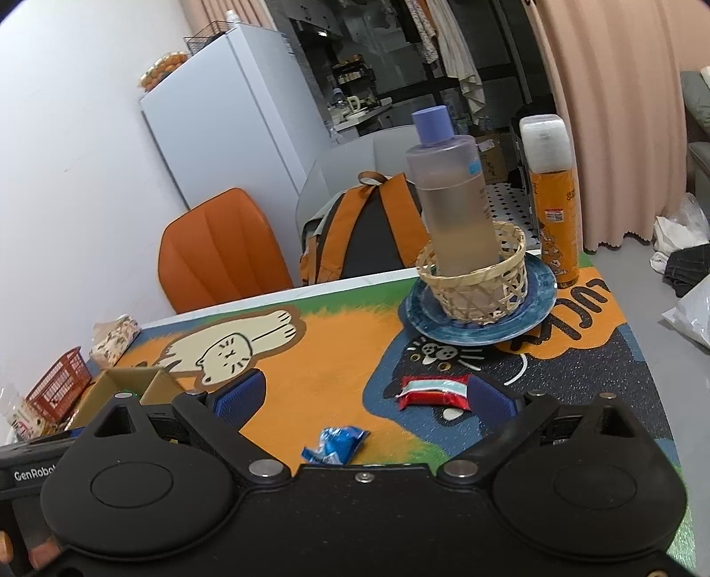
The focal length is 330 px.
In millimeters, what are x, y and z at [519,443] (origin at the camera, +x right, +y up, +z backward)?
(35, -34, -64)

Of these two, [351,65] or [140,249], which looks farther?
[351,65]

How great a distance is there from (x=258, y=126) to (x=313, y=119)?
343 millimetres

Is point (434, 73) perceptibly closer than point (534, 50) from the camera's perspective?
No

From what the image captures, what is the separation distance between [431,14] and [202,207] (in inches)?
78.57

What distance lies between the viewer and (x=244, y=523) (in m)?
0.041

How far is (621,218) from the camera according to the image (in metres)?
1.263

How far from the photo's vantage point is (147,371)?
30.6cm

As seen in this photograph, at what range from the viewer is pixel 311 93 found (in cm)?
126.7

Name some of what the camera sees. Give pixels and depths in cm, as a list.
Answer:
- purple cap (433, 126): 24.7 cm

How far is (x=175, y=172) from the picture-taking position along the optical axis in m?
1.106

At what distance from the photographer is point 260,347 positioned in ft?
1.493

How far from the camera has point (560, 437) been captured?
7.6 cm

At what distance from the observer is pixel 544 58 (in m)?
0.965

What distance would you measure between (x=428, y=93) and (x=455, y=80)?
0.982 ft

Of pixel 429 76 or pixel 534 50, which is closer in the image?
pixel 534 50

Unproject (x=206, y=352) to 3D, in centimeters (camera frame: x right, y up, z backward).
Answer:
(-26.2, -9.8, -50.0)

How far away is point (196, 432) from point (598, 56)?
5.447ft
